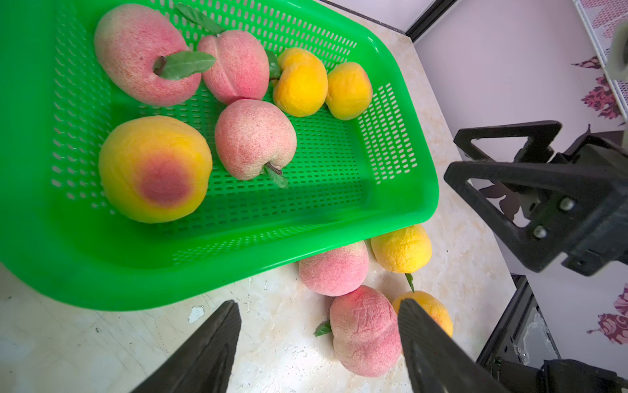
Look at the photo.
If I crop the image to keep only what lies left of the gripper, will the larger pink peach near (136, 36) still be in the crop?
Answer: yes
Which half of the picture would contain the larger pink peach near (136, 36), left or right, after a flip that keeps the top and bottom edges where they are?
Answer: right
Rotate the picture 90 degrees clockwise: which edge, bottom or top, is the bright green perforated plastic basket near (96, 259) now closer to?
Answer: top
